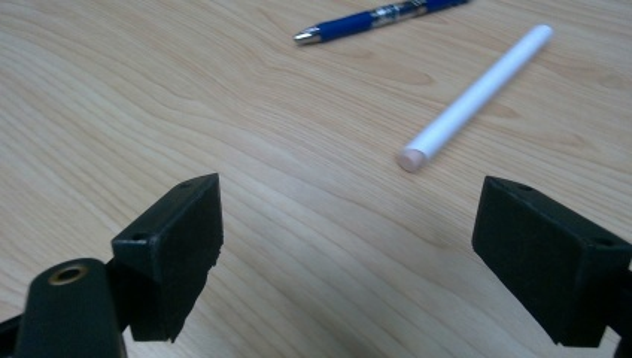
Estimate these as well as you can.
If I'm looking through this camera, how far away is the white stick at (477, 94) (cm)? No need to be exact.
17
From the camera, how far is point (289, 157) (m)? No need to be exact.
0.16
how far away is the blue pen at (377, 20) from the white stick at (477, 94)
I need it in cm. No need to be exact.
9
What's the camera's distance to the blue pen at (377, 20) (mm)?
218
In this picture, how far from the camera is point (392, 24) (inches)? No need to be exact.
9
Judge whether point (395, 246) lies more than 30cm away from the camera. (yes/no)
no
